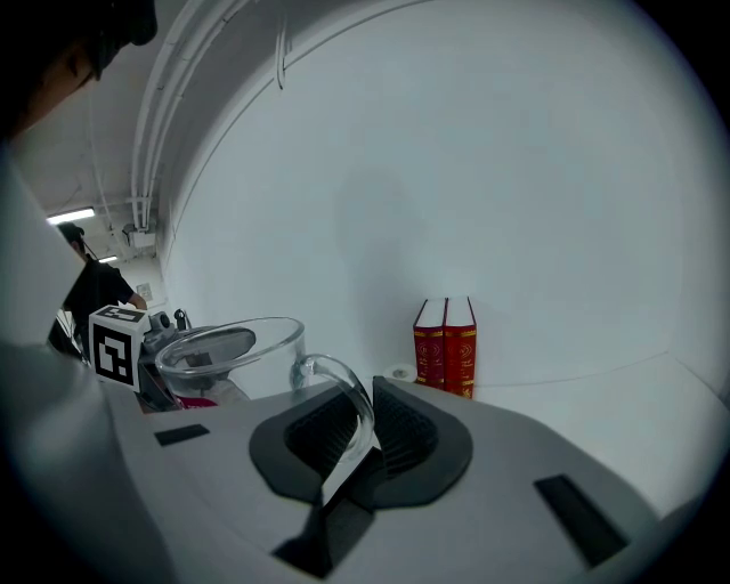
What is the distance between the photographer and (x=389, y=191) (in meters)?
0.40

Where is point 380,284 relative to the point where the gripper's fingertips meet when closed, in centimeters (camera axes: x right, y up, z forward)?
(4.8, 7.5, 36.1)

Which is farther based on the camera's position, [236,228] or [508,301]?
[236,228]

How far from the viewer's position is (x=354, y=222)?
0.46 metres

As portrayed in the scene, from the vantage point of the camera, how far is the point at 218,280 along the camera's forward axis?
958 millimetres

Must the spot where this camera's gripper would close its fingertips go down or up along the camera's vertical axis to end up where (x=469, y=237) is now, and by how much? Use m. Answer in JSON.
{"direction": "up", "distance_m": 0.177}

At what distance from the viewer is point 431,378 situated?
0.923ft

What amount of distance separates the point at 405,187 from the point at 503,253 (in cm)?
27.6

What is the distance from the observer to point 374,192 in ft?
1.35

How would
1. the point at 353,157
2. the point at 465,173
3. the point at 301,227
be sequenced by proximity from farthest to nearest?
1. the point at 301,227
2. the point at 353,157
3. the point at 465,173

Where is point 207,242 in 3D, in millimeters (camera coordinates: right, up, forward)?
(-1138, 361, 956)

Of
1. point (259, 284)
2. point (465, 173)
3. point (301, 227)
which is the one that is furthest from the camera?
point (259, 284)

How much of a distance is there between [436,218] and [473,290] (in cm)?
19.0

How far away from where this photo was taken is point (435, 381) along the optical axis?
0.919 ft

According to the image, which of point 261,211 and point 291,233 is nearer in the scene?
point 291,233

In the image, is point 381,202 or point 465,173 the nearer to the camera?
point 465,173

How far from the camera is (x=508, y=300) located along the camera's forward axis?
0.34 meters

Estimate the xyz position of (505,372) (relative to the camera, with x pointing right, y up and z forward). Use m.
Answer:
(0.379, -0.216, 0.365)

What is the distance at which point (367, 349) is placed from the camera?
536 mm

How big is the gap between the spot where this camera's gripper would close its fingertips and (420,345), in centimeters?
19.9

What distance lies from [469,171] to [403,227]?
205mm

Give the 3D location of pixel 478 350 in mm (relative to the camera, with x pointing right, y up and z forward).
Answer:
(294, -152, 390)

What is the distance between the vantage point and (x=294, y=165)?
497mm

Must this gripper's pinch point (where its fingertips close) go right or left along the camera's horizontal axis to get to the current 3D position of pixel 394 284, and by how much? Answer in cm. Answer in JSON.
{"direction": "right", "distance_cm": 8.3}

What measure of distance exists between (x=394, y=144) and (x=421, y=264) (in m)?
0.32

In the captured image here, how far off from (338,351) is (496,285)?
52.7 centimetres

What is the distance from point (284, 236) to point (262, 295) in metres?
0.32
